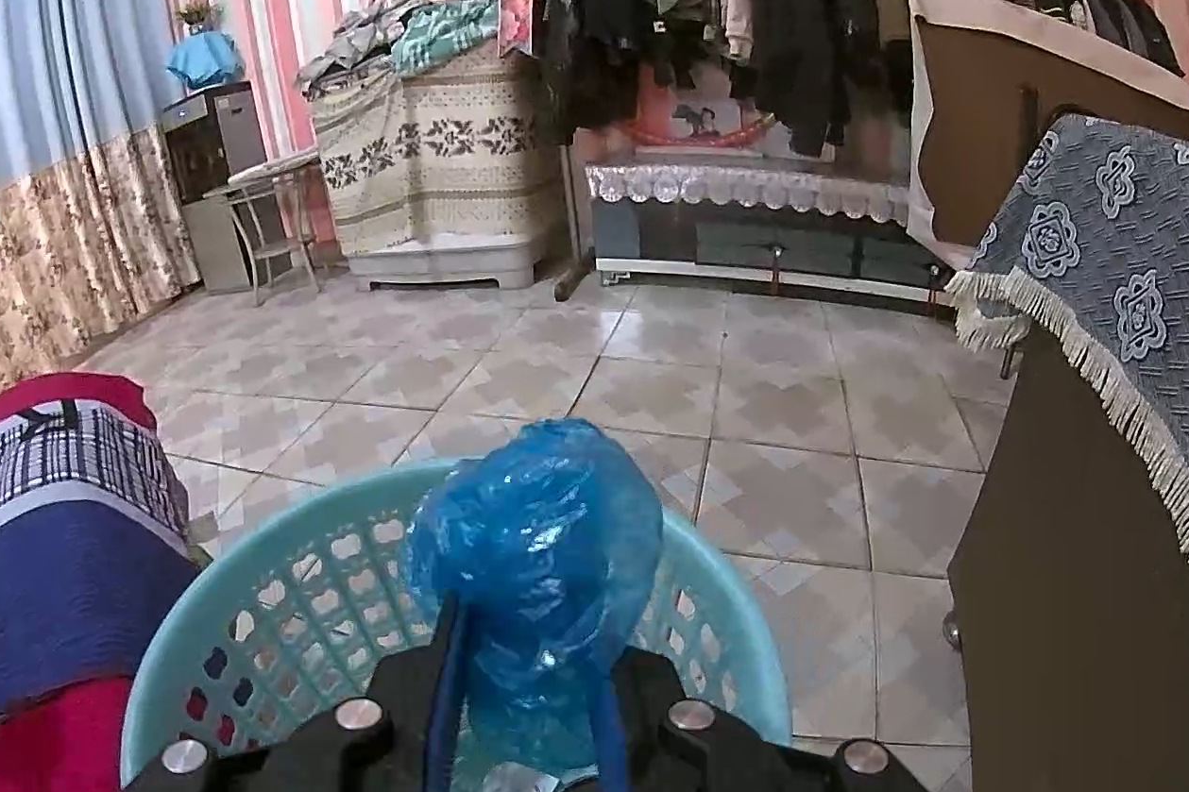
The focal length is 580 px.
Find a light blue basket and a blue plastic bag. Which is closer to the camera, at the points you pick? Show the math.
Light blue basket: at (285, 628), depth ≈ 27.5 cm
Blue plastic bag: at (543, 534), depth ≈ 10.6 cm
Compare the depths: 10.6 < 27.5
Answer: blue plastic bag
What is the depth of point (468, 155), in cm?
166.5
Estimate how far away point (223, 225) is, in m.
2.35
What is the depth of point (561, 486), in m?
0.11
